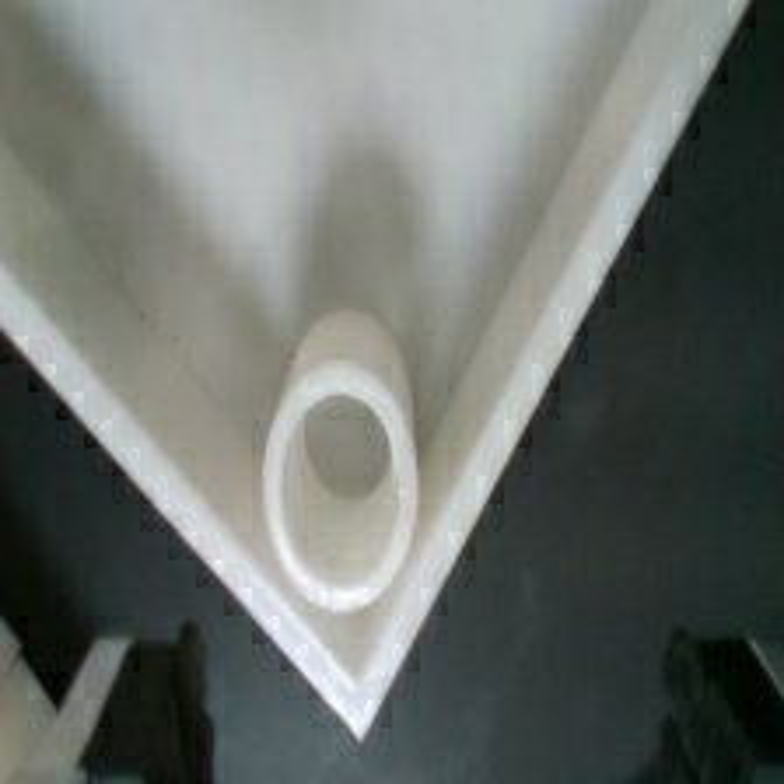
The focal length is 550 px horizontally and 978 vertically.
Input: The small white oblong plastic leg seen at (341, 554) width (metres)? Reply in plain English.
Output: A grasp on the small white oblong plastic leg seen at (341, 554) requires a jaw opening of about 0.030 metres.
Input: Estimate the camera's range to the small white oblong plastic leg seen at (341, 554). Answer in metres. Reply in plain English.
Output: The small white oblong plastic leg seen at (341, 554) has a depth from the camera of 0.124 metres.
